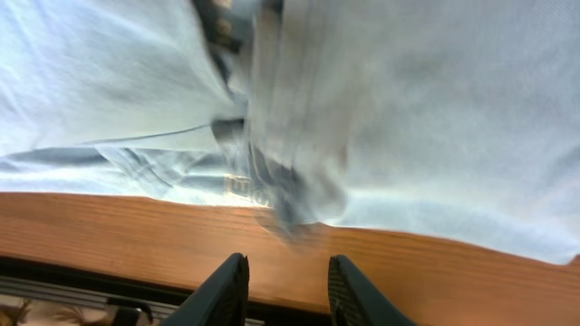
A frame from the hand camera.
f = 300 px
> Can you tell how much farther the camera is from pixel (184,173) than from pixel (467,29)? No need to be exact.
Something like 2 inches.
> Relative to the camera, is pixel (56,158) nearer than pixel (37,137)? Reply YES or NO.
NO
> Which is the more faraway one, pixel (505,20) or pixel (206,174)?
Pixel (206,174) is further.
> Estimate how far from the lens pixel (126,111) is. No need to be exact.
The camera is 6 inches from pixel (126,111).
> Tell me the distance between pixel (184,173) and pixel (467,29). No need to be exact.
6 inches or so.
